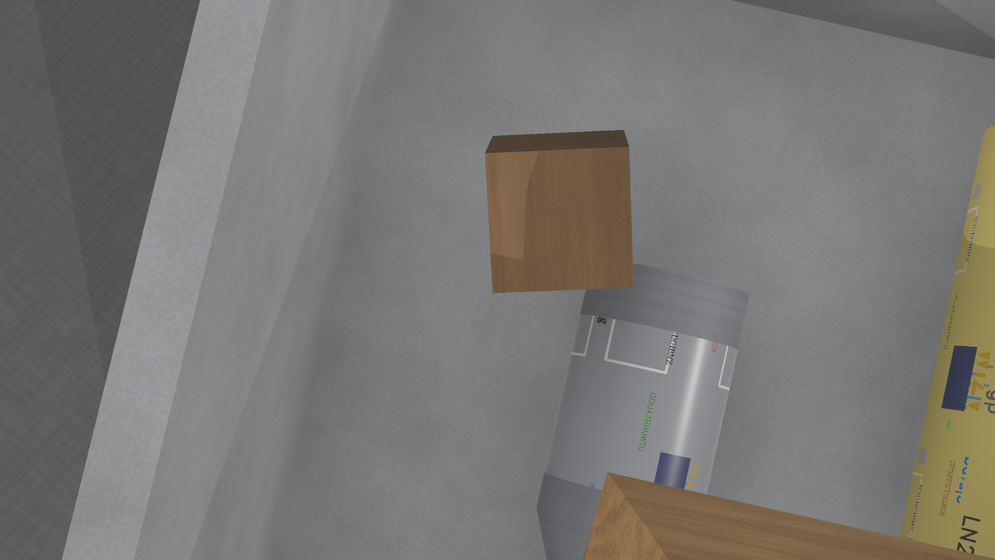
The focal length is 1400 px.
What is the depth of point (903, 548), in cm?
30.0
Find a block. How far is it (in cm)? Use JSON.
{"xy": [559, 211], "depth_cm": 32.9}
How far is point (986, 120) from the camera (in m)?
0.401
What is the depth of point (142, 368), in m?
0.230
